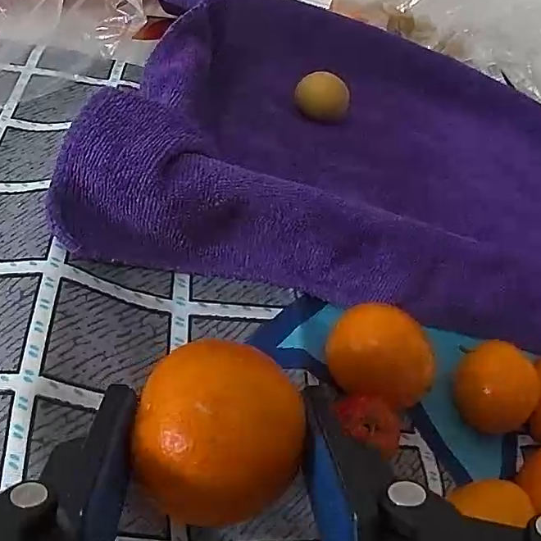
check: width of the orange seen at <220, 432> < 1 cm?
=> no
